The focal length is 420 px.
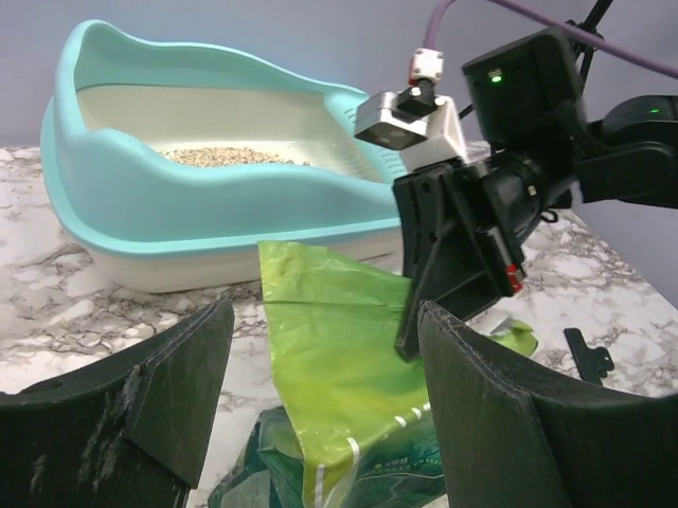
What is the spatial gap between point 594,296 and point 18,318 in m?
0.764

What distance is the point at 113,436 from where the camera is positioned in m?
0.074

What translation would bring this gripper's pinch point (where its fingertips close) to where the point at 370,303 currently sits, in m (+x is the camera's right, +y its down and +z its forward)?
(0.024, 0.009, 0.114)

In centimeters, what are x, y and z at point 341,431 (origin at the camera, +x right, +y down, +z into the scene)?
(0.0, 8.9, 21.3)

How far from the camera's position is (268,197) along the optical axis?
0.399m

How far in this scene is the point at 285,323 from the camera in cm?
23.1

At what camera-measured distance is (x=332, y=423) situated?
0.707 feet

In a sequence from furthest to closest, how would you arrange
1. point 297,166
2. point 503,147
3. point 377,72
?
point 377,72
point 297,166
point 503,147

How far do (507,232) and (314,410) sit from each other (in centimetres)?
16.6

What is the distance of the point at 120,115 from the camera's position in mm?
559

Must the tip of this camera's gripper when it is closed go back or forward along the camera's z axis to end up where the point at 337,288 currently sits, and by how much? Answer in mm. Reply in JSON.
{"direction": "forward", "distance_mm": 104}

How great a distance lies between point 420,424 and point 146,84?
0.552 meters

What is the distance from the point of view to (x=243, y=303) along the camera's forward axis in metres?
0.476

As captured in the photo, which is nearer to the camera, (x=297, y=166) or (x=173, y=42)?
(x=297, y=166)

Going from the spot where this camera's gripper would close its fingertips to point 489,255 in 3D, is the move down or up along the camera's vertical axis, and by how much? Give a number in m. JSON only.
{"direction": "up", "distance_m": 0.021}

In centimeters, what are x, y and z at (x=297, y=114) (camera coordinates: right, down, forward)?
(-7.4, -23.9, 68.6)

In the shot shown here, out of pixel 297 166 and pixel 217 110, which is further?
pixel 217 110

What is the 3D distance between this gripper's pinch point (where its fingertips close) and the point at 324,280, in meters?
0.100

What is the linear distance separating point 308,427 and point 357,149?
1.625 ft

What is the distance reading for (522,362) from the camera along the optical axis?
9.1 centimetres

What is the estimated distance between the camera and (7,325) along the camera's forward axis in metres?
0.389

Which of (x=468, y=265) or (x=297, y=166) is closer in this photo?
(x=468, y=265)

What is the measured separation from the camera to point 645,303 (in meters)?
0.682

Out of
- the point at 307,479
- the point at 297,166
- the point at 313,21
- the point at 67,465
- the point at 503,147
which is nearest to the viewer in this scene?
the point at 67,465

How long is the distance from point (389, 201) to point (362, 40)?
1.054 ft

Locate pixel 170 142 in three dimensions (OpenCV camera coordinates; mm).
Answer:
(-258, -175, 619)

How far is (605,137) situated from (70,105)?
1.418ft
